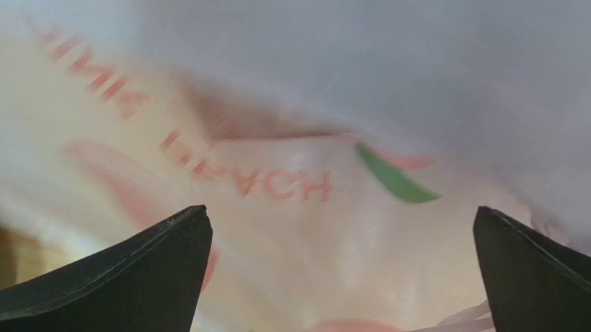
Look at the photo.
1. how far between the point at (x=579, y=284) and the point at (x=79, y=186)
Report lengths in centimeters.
24.6 cm
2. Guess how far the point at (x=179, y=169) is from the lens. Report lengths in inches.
10.1 in
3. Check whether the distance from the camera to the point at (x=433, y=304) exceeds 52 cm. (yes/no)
No
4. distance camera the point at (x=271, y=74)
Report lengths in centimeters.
24.3 cm
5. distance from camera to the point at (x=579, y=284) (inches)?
3.1 in
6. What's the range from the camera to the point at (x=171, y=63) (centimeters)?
24.4 cm
